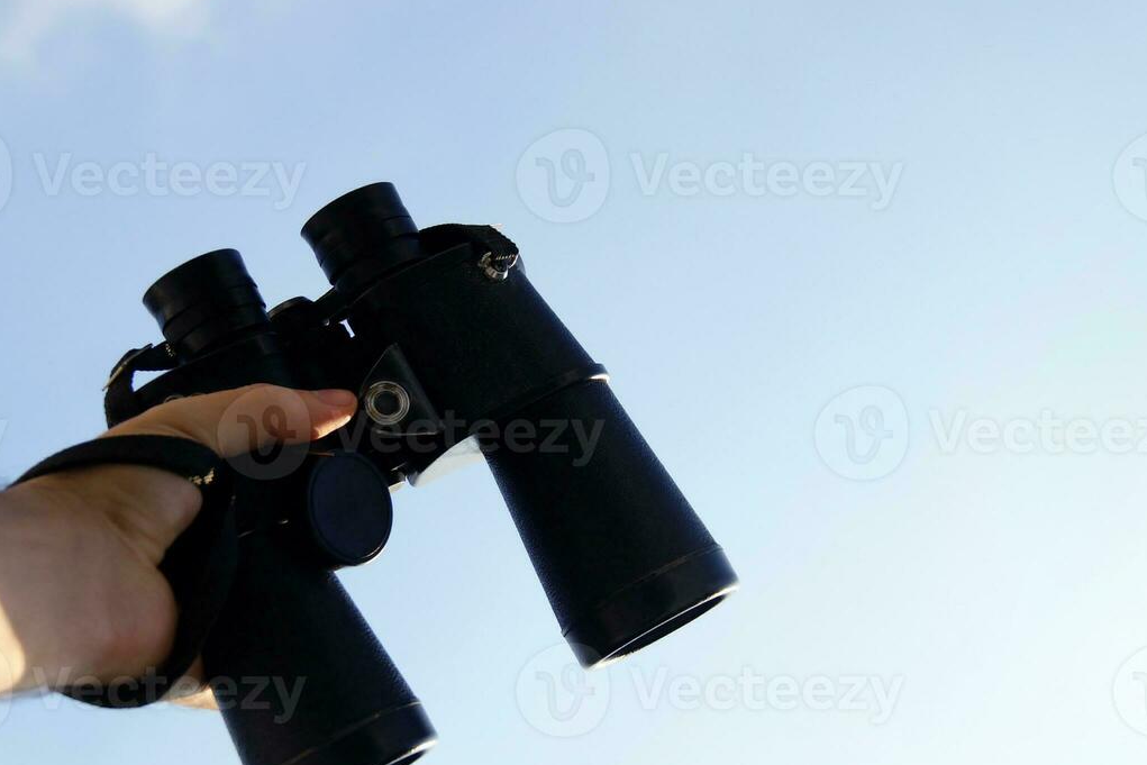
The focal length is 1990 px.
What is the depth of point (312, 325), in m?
0.67
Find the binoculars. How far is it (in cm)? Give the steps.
Position in the image: (417, 409)
Edge pixels: (389, 184), (406, 763)
Apparent span = sqrt((406 - 389)^2 + (763 - 184)^2) = 579 px
True span ≈ 19.0 cm
Depth = focal length * true span / apparent span = 1990 * 19.0 / 579 = 65.3 cm
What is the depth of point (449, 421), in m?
0.65
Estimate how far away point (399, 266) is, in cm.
67.2
